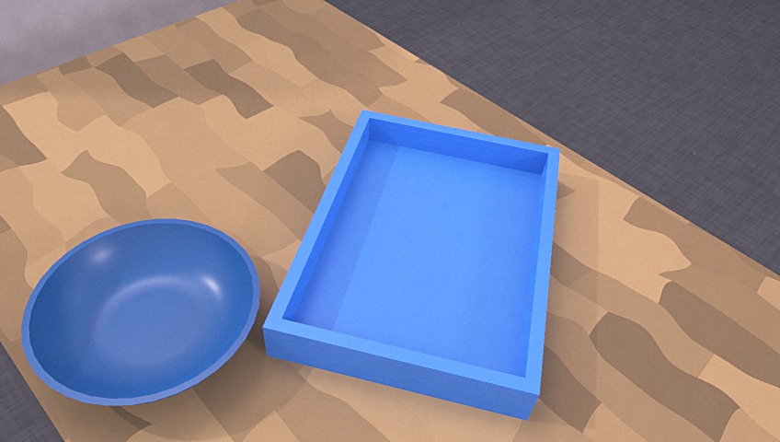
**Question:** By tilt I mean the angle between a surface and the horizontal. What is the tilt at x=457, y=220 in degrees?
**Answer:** Around 0°

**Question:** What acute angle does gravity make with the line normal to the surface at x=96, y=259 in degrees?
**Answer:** Around 53°

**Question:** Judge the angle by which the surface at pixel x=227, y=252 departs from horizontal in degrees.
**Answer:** Around 59°

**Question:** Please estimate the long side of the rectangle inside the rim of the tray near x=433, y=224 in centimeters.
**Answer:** Around 15 centimeters

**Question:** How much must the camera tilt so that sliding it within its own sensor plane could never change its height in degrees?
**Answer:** Around 43°

